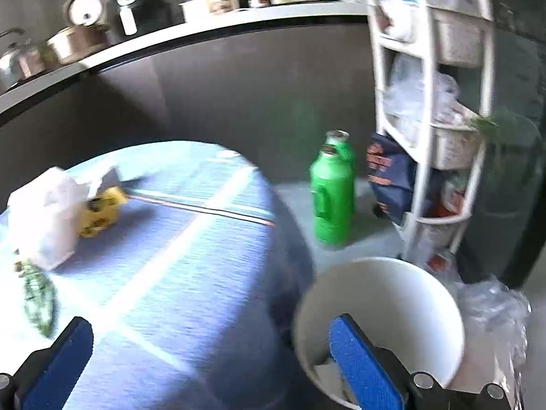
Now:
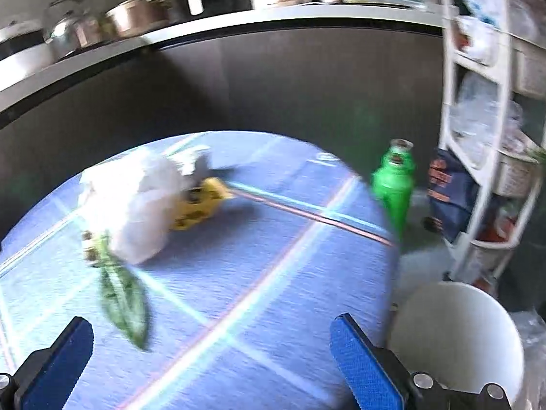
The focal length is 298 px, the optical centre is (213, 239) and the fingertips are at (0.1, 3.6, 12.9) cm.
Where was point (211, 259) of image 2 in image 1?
[108, 258]
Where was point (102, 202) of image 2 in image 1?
[22, 219]
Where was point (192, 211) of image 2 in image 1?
[96, 219]
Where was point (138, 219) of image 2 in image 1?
[47, 230]
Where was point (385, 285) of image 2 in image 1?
[258, 263]
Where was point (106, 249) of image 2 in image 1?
[28, 260]
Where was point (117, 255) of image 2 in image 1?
[36, 264]
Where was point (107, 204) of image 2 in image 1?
[25, 220]
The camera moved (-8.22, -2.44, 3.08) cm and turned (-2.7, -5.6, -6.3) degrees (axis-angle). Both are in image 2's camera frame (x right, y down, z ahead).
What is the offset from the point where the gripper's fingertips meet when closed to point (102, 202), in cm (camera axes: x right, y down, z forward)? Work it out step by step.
Match in image 1: (22, 219)
Lens distortion: too large to triangulate
Depth ≈ 31.0 cm
Right of the camera ≈ -12.2 cm
Down from the camera ≈ -4.1 cm
Offset = (right, down, depth) - fingertips = (-12.2, -4.1, 31.0) - (0.1, 3.6, 12.9) = (-12.3, -7.7, 18.1) cm
Between the fingers? no
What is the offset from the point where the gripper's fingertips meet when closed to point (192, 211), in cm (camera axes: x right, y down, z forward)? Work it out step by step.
Match in image 1: (96, 219)
Lens distortion: too large to triangulate
Depth ≈ 32.7 cm
Right of the camera = (x - centre x) * depth / focal length = (192 - 213) * 32.7 / 298 = -2.3 cm
Down from the camera = (y - centre y) * depth / focal length = (211 - 239) * 32.7 / 298 = -3.1 cm
Offset = (right, down, depth) - fingertips = (-2.3, -3.1, 32.7) - (0.1, 3.6, 12.9) = (-2.4, -6.7, 19.8) cm
Between the fingers? no
